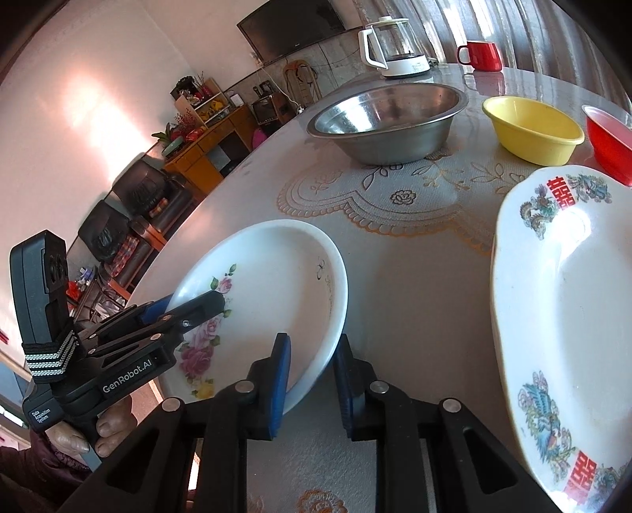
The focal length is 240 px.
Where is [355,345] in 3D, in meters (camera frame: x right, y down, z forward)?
(0.025, 0.039, 0.131)

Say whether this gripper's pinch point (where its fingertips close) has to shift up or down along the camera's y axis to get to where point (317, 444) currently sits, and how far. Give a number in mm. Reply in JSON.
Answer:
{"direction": "down", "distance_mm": 52}

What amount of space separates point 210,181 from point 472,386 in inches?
110.27

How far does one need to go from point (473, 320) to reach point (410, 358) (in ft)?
0.131

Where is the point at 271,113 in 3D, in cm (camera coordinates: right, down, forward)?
(-40.8, -168.8, 208.9)

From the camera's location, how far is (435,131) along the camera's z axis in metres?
0.157

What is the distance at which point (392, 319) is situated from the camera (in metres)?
0.129

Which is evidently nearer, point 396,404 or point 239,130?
point 396,404

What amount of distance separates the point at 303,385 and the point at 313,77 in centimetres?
236.0

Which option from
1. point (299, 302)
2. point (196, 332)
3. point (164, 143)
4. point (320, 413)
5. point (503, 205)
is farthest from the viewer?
point (164, 143)

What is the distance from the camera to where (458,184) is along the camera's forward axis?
0.162 meters

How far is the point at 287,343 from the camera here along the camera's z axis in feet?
0.360

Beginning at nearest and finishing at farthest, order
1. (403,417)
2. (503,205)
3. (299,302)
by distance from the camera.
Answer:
(403,417)
(503,205)
(299,302)

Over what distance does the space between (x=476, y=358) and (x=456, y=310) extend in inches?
1.15

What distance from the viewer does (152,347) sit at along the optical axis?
9.8cm

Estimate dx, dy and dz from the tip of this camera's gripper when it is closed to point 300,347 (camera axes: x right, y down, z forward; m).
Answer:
(-0.007, 0.004, 0.003)

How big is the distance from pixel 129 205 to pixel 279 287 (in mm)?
2811

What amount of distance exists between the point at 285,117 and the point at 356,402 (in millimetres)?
2609

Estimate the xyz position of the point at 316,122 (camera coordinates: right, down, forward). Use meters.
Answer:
(0.006, -0.170, 0.231)

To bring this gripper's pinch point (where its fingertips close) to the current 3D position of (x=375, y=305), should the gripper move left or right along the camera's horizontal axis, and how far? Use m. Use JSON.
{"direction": "right", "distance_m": 0.037}

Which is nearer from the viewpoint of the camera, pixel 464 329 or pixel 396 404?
pixel 396 404

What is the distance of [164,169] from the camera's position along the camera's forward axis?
7.076 ft

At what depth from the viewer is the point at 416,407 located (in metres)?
0.068

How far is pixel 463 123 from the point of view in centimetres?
21.1

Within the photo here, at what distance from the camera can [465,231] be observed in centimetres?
13.8

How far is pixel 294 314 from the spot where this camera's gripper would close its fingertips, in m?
0.026
